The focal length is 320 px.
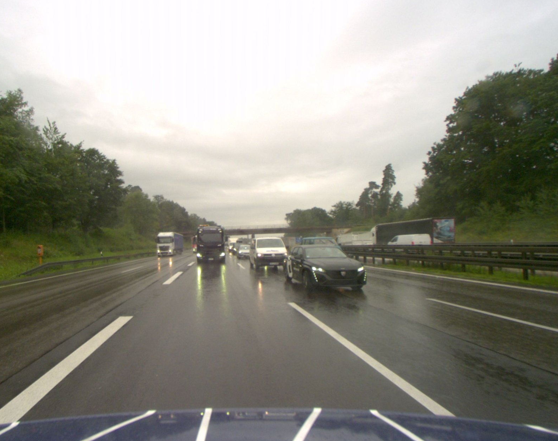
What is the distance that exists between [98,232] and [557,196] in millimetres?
67728

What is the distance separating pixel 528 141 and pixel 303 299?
180 ft

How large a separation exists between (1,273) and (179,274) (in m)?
11.2

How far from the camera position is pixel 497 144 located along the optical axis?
63575mm

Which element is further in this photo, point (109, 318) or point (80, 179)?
point (80, 179)

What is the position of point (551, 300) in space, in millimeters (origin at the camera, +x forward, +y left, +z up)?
(9670, -6577, -2090)

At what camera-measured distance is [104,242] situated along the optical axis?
42383 millimetres

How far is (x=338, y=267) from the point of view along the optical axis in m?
10.3

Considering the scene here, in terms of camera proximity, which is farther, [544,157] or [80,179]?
[544,157]

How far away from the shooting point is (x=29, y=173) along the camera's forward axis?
3074cm

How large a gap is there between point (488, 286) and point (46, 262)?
28246 mm

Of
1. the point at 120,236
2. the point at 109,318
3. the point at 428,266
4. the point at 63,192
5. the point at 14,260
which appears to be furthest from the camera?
the point at 120,236

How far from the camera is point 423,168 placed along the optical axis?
71.6 meters

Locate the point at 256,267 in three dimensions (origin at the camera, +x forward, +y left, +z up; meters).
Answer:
(18.72, 1.53, -2.75)

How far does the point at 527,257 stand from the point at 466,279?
6.52ft

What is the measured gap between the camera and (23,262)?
20952 mm

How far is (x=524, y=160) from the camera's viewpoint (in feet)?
188

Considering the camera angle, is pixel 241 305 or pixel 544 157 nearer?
pixel 241 305

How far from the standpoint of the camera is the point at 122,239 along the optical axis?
54.8 meters

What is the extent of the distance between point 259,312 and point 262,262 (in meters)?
10.9

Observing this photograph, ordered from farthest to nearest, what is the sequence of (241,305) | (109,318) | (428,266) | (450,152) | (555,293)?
(450,152) > (428,266) > (555,293) > (241,305) > (109,318)

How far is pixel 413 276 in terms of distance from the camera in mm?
15774

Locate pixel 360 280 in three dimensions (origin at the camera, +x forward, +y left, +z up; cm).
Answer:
(1068, -234, -192)
